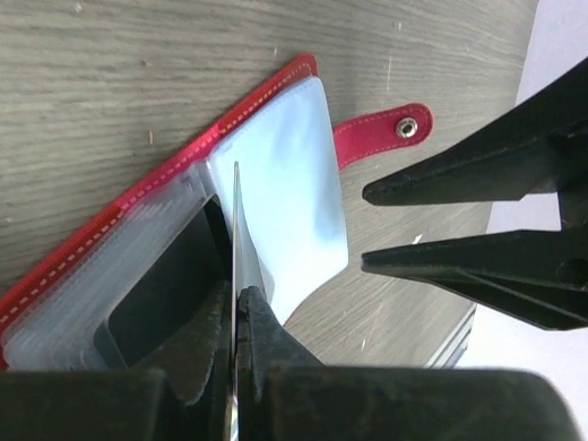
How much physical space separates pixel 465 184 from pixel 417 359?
0.317 meters

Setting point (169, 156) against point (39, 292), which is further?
point (169, 156)

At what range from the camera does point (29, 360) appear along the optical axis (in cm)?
9.9

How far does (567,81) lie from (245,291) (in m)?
0.115

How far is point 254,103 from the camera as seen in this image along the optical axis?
0.540ft

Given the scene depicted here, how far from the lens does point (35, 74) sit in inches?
3.98

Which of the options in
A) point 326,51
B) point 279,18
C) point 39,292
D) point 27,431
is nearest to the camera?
point 27,431

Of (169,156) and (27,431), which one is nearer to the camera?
(27,431)

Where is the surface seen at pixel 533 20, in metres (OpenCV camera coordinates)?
(0.254, -0.214, 0.559)

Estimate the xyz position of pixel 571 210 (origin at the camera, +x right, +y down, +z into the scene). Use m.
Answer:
(0.105, -0.003, 0.197)

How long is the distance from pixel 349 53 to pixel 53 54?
0.476ft

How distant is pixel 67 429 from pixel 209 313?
0.085 meters

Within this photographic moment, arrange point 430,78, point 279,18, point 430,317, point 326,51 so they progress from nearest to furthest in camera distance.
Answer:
point 279,18
point 326,51
point 430,78
point 430,317

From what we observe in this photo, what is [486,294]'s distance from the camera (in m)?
0.198

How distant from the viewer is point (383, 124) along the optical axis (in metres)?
0.226

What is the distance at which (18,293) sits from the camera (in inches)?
4.13

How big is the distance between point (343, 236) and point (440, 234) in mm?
231

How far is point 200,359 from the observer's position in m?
0.086

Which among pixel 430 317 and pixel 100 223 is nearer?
pixel 100 223

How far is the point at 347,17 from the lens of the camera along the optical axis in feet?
0.698

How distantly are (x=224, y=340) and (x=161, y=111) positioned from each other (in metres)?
0.070

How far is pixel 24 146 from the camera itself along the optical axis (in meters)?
0.102

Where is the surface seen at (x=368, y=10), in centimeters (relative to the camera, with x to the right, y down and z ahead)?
(3.3, -9.4, 22.7)
